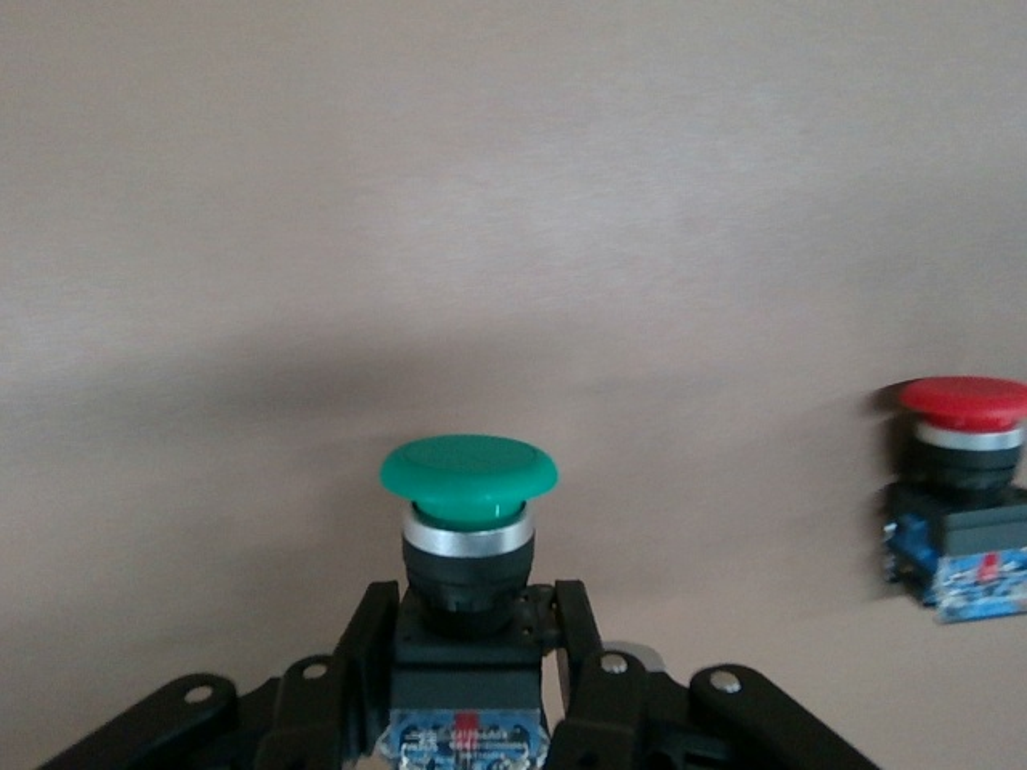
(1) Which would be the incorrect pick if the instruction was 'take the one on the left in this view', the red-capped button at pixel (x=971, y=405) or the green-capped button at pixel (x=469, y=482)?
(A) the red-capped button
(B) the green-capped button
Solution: (A)
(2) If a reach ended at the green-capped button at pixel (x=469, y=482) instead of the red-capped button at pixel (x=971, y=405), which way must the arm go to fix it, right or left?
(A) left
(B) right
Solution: (B)
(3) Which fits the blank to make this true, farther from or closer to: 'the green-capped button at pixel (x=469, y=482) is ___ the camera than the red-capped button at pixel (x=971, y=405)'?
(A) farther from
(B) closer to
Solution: (B)
